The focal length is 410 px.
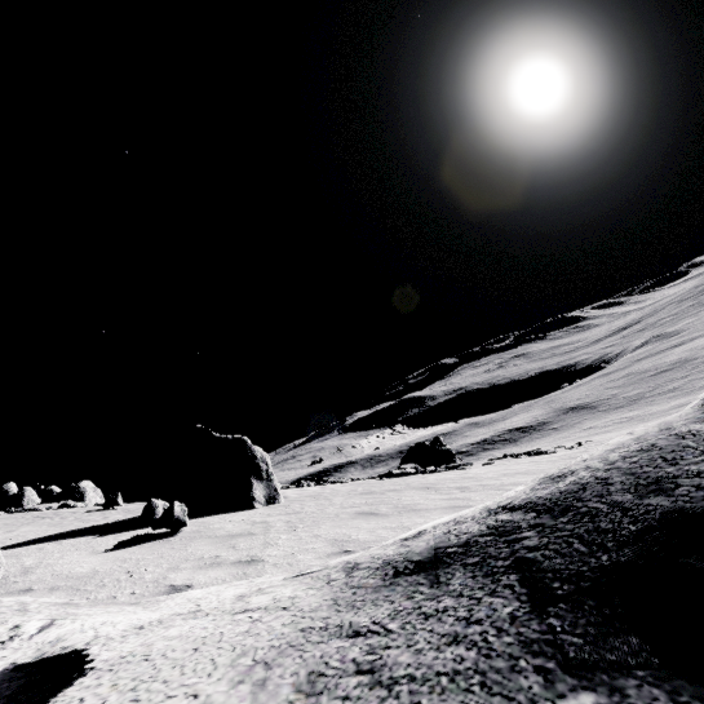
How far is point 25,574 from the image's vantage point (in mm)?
6628

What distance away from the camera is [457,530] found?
286 cm

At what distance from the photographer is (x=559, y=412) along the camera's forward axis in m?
63.2

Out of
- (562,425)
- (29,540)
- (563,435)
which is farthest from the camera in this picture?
(562,425)

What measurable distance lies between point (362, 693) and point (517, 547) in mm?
1205

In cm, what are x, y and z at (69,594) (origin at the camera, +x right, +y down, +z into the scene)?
(-358, 313, 541)

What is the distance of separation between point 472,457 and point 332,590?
193 feet

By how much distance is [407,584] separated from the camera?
243cm

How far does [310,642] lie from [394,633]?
433 mm

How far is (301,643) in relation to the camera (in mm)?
2079

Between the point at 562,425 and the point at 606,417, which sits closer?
the point at 606,417

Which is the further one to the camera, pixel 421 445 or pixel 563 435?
pixel 563 435

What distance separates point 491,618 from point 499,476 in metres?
11.5

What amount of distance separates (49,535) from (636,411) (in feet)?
176

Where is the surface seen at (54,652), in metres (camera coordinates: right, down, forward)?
(-1.62, 1.66, 2.33)

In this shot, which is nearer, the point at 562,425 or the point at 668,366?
the point at 562,425

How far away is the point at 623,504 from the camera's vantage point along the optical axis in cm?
234

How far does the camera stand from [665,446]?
2.77 m

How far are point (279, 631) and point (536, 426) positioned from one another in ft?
214

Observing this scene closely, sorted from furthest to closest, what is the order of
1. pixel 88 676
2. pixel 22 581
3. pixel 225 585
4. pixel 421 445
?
pixel 421 445, pixel 22 581, pixel 225 585, pixel 88 676

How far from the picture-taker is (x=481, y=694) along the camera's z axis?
1.55 metres

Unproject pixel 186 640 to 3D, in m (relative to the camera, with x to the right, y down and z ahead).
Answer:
(-0.86, 1.53, 2.21)

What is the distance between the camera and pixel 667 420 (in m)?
3.32
